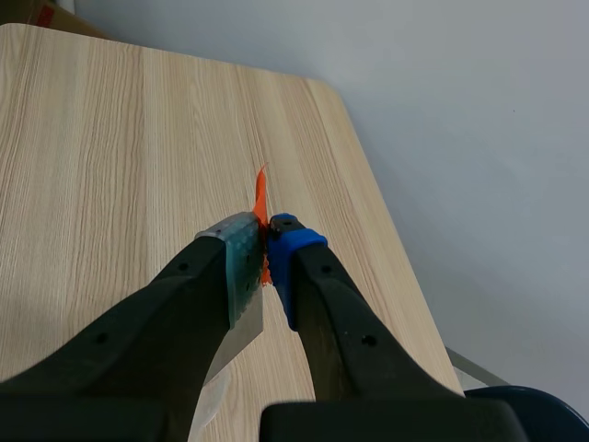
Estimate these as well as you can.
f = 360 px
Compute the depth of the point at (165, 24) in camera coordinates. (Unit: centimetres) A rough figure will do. 83
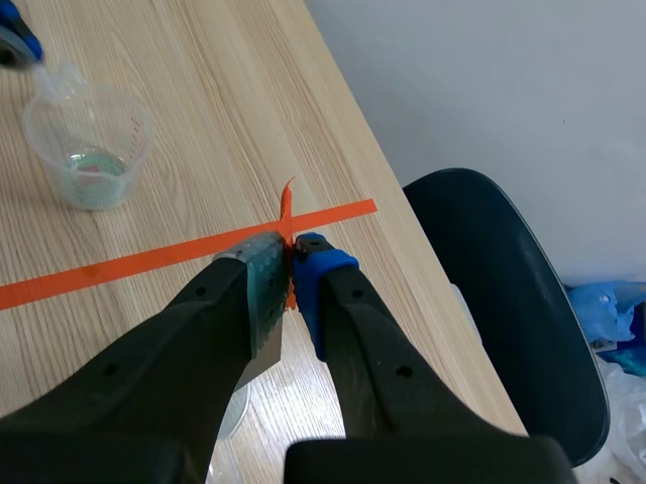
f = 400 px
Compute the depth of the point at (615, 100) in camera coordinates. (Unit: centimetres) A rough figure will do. 94
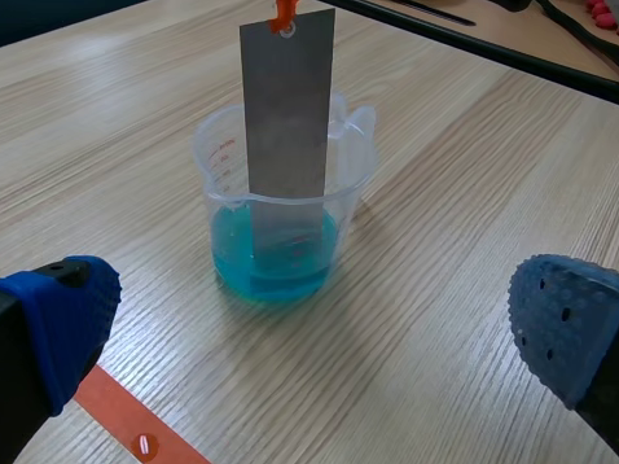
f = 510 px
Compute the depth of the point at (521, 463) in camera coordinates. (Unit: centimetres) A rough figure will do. 24
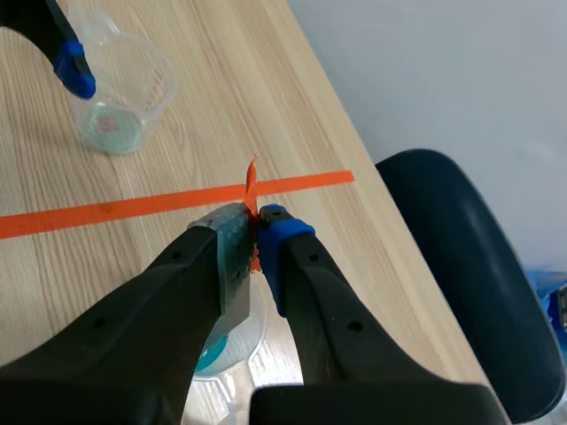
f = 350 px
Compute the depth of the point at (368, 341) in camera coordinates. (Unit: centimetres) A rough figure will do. 6
